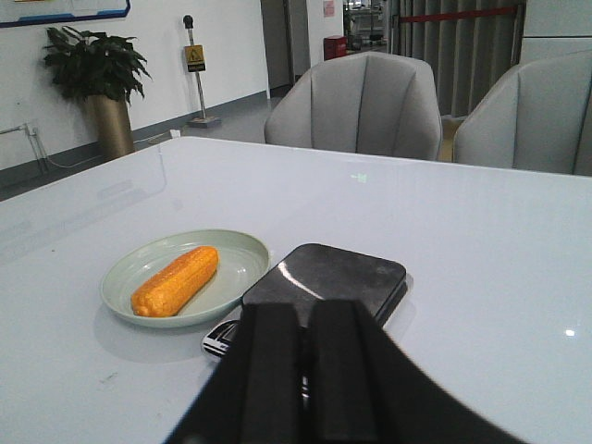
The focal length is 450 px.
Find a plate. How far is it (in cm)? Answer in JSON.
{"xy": [243, 253], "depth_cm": 59.6}
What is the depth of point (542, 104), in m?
1.021
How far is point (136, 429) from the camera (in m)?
0.373
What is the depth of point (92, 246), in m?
0.678
